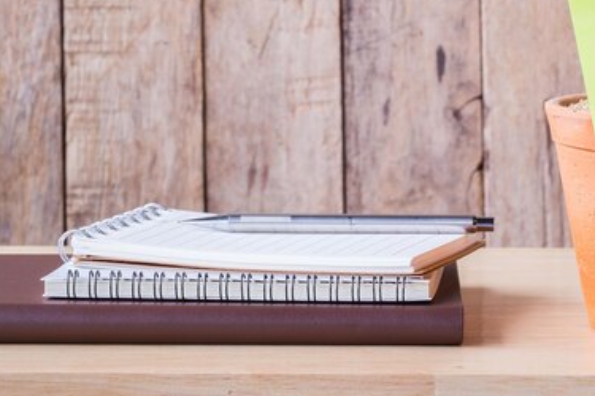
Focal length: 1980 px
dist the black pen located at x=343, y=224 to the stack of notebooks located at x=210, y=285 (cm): 10
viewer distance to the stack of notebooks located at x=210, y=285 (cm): 76
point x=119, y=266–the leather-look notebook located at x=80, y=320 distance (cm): 3
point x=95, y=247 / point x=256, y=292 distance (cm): 7
